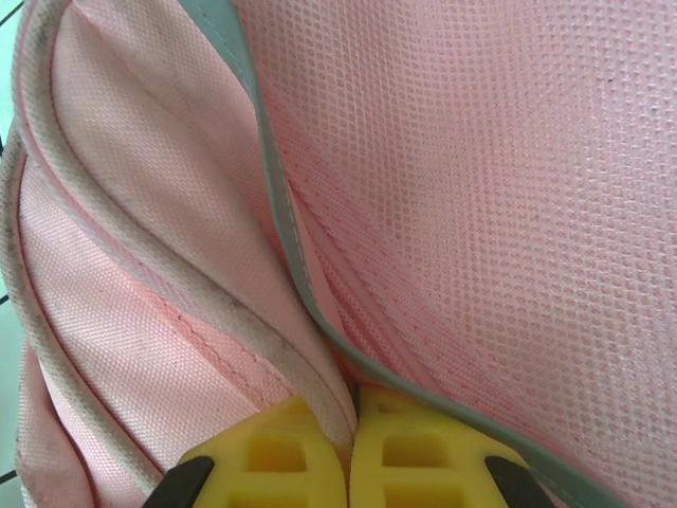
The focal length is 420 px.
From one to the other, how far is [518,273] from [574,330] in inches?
0.65

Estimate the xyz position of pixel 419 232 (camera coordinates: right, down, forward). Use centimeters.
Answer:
(1.9, -0.6, 9.8)

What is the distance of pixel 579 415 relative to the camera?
8.8 centimetres

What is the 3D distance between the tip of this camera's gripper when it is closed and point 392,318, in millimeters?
23

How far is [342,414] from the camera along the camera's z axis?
0.248 feet

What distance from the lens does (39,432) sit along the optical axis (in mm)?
106

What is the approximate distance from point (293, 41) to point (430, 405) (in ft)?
0.272

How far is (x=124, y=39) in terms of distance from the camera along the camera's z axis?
0.089 m

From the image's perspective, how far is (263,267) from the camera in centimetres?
8.0

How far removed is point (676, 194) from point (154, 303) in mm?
111

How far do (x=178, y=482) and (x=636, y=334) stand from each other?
9.0cm

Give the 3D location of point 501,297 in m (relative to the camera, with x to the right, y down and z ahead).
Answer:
(0.036, 0.009, 0.093)

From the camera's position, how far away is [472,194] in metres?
0.096

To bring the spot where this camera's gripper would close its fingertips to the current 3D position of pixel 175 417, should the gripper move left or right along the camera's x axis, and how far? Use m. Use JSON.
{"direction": "left", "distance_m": 0.038}

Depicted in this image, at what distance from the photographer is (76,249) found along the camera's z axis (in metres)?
0.095

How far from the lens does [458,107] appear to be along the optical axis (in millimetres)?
97

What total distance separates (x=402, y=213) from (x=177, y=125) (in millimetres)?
53

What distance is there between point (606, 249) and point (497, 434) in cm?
4.5

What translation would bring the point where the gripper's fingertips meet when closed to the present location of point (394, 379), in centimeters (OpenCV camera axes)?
(0.9, -1.1, -1.2)

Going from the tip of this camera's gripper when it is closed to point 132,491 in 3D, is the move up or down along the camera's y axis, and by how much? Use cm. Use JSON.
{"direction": "down", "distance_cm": 2.1}

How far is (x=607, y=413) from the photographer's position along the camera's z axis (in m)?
0.087

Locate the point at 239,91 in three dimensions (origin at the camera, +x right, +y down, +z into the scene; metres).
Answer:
(-0.022, -0.037, 0.092)
